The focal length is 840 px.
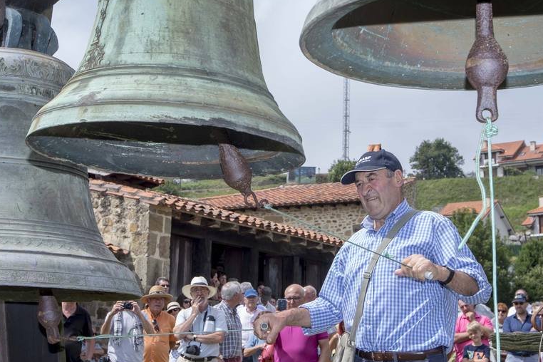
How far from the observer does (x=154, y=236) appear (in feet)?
44.4

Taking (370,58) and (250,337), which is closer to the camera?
(370,58)

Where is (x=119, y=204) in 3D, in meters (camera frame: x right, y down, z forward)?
(-2.48, 0.39, 13.73)

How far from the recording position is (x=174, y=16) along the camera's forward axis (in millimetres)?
2292

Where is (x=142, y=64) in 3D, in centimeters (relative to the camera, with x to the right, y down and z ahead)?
(-34, -30, 219)

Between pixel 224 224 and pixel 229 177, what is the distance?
13.4 metres

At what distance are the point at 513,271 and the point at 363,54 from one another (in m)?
42.1

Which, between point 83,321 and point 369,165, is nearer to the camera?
point 369,165

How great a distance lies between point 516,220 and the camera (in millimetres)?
73443

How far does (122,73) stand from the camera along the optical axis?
218cm

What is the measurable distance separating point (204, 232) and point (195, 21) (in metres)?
13.6

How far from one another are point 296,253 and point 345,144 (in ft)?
176

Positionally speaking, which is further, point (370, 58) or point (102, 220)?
point (102, 220)

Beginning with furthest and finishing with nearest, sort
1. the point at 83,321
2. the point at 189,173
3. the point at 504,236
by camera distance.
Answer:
the point at 504,236, the point at 83,321, the point at 189,173

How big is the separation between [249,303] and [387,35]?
850cm

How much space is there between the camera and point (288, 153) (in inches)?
90.7

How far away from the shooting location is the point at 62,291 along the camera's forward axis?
286 centimetres

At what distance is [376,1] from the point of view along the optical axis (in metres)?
2.21

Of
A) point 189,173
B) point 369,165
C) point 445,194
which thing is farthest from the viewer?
point 445,194

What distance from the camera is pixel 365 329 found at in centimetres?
313

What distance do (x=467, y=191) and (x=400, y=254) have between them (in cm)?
7780

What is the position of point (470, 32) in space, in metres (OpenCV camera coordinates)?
(0.54, -0.40, 2.28)

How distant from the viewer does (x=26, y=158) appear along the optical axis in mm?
2761
